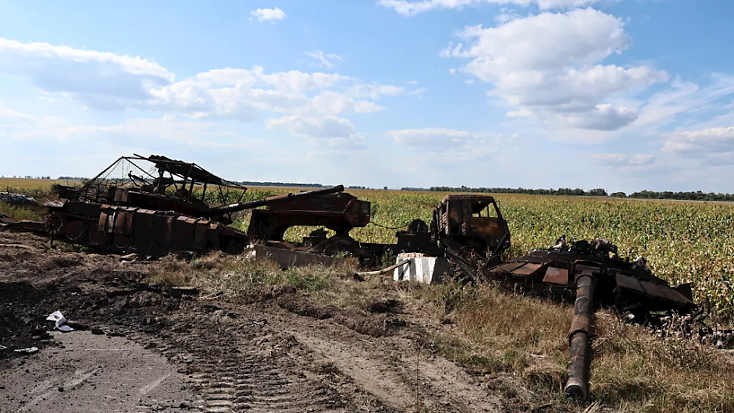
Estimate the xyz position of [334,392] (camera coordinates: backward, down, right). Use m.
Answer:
(-4.79, 1.66, -0.29)

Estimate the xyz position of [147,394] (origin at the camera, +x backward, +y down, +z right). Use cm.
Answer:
(-466, 164, -191)

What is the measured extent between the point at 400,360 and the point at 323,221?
853 centimetres

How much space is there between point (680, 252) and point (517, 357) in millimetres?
9843

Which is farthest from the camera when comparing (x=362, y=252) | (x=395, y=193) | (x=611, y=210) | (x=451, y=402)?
(x=395, y=193)

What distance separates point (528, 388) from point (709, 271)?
7971 millimetres

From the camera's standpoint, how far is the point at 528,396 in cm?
490

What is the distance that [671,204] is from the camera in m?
38.9

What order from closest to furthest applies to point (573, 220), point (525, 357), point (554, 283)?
point (525, 357)
point (554, 283)
point (573, 220)

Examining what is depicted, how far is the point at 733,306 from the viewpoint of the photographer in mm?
9523

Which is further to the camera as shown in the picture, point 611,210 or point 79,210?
point 611,210

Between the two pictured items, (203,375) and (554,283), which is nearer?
(203,375)

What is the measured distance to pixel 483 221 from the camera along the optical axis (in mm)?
12508

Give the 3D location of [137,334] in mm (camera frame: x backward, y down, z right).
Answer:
(-6590, 1575, -2822)

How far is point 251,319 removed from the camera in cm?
733

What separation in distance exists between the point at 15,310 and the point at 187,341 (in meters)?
3.00

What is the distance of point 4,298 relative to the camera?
797cm

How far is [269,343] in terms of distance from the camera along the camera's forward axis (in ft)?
20.5

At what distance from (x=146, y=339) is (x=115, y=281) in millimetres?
3836

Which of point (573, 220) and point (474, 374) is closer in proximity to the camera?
point (474, 374)

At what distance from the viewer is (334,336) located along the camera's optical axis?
6.64m

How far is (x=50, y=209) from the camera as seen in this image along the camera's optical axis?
1497 centimetres

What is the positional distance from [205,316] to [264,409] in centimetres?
324
